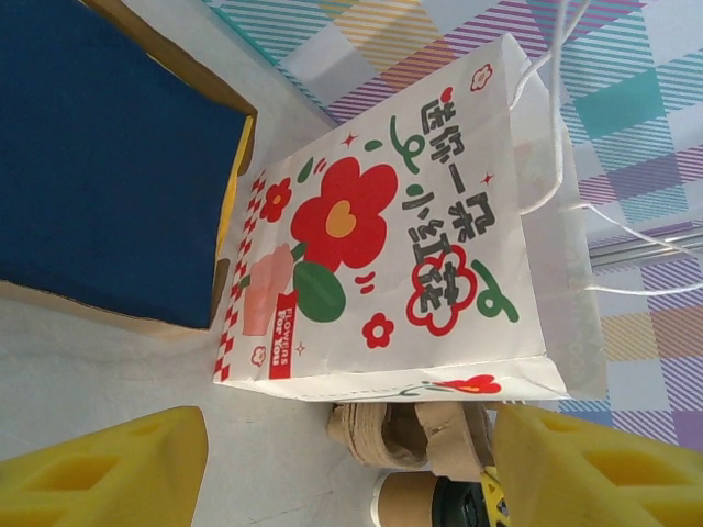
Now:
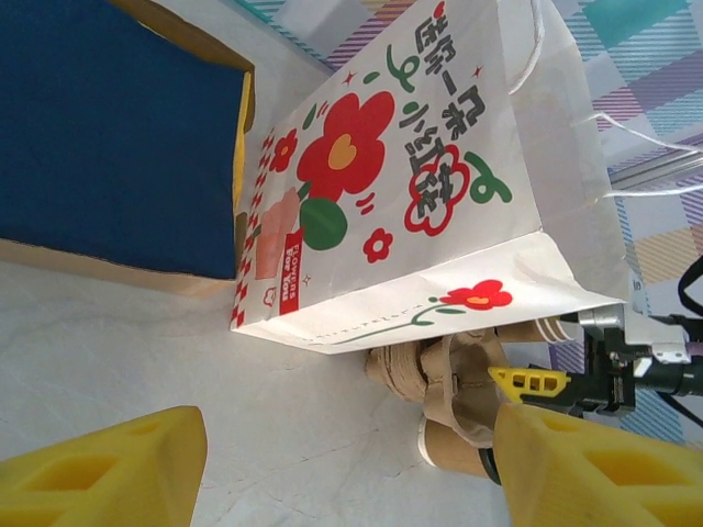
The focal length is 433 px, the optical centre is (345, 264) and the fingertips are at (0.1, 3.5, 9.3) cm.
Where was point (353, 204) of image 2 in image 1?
[352, 280]
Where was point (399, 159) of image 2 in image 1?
[401, 243]
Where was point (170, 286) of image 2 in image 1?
[139, 327]
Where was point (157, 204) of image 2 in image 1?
[138, 243]
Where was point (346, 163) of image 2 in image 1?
[345, 232]
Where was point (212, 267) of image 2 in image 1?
[187, 315]
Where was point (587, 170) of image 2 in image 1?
[571, 258]
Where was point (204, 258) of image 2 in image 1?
[180, 305]
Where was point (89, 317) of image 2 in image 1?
[44, 354]
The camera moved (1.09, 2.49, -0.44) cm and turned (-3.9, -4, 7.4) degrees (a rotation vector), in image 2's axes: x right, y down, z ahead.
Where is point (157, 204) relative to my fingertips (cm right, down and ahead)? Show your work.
In image 1: (138, 243)
Lens distortion: small
Corrected for the turn = (138, 243) rotated by (3.9, 4, -7.4) degrees = (170, 239)
Disparity in y = 239 - 204 = 35 px
Pixels from centre = 239 - 264 = -25 px
Depth = (focal length * move down - pixels from centre * move ahead) / disparity = (433 * 2.49 - (-25) * (-0.44)) / 35 = (1078.17 - 11) / 35 = 1067.17 / 35 = 30.5 cm
Right of the camera = (x - centre x) * depth / focal length = (157 - 345) * 30.5 / 433 = -13.2 cm
Down from the camera = (y - centre y) * depth / focal length = (204 - 264) * 30.5 / 433 = -4.2 cm
From the fingertips = (right, down, depth) - fingertips = (-13.2, -4.2, 30.5) - (0.1, 3.5, 9.3) = (-13.3, -7.7, 21.2) cm
Is that point where the fingertips would close? no
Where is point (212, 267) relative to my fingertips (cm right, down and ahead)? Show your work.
In image 1: (187, 315)
Lens distortion: small
Corrected for the turn = (187, 315) rotated by (3.9, 4, -7.4) degrees = (227, 302)
Disparity in y = 302 - 267 = 35 px
Pixels from centre = 302 - 264 = 38 px
Depth = (focal length * move down - pixels from centre * move ahead) / disparity = (433 * 2.49 - 38 * (-0.44)) / 35 = (1078.17 - (-16.72)) / 35 = 1094.89 / 35 = 31.3 cm
Right of the camera = (x - centre x) * depth / focal length = (212 - 345) * 31.3 / 433 = -9.6 cm
Down from the camera = (y - centre y) * depth / focal length = (267 - 264) * 31.3 / 433 = 0.2 cm
From the fingertips = (right, down, depth) - fingertips = (-9.6, 0.2, 31.3) - (0.1, 3.5, 9.3) = (-9.7, -3.3, 22.0) cm
Is that point where the fingertips would close? no
